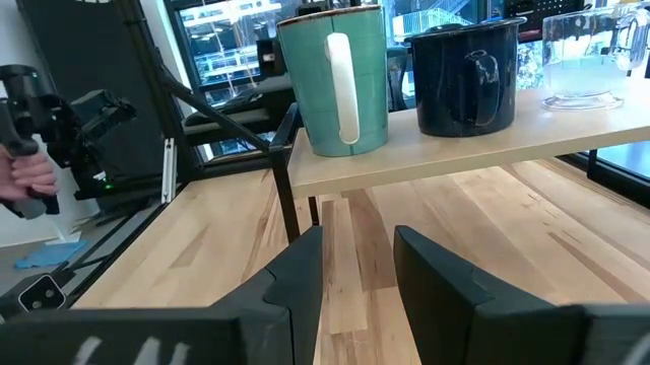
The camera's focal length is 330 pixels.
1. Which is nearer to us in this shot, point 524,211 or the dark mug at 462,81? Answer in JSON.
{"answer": "dark mug at 462,81"}
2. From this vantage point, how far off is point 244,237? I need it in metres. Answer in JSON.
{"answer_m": 0.489}
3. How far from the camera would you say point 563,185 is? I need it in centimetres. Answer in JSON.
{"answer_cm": 47.3}
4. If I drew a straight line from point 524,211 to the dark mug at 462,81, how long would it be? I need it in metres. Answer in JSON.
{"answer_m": 0.251}
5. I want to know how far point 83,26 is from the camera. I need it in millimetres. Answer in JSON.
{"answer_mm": 2436}
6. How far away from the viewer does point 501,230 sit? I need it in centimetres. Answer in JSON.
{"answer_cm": 39.9}
